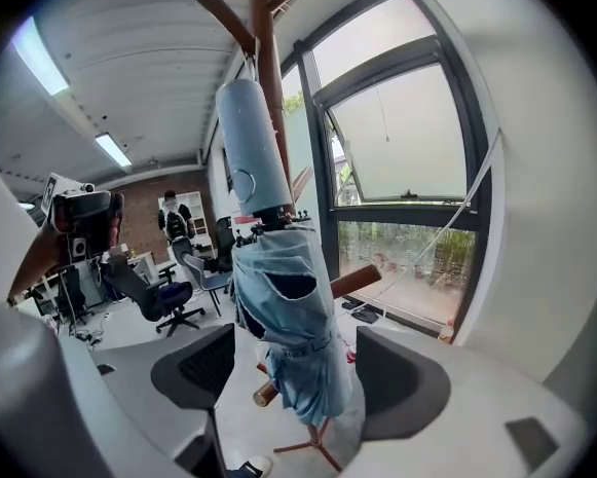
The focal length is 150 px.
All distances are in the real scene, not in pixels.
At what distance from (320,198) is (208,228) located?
3.743 m

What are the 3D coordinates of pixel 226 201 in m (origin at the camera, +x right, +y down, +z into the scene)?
(-1.621, -0.859, 3.283)

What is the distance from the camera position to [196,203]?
361.6 centimetres

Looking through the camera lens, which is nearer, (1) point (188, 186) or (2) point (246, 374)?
(2) point (246, 374)

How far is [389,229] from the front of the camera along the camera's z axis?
1.012m

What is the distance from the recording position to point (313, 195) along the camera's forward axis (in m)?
1.377

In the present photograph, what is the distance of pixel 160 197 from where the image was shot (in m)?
3.066

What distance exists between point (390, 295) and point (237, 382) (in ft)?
4.591

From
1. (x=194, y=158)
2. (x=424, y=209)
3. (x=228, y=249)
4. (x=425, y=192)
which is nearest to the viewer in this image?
(x=424, y=209)

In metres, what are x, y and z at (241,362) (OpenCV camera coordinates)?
(-0.463, 1.022, 1.015)

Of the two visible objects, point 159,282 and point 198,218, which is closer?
point 159,282

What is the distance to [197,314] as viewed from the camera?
174.3 cm

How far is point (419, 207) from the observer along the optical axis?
2.188ft

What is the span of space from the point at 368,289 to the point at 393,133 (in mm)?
1232

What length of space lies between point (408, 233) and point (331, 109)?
1.077m

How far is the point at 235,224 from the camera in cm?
118.8

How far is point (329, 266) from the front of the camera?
134.6 centimetres
